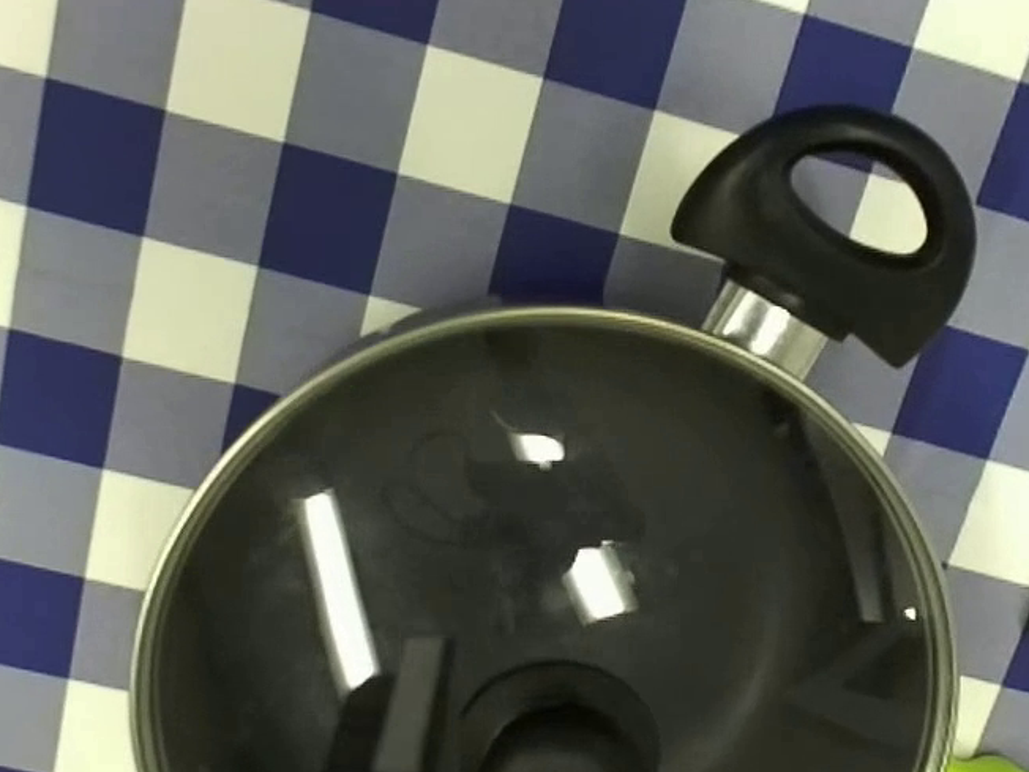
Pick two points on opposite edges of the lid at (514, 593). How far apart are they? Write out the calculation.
True size ≈ 23.3 cm
Edges: (181, 524), (952, 685)
Apparent size = √((952 - 181)² + (685 - 524)²) = 788 px
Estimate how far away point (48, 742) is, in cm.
46.2
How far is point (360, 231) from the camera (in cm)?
40.9
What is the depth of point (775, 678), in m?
0.420
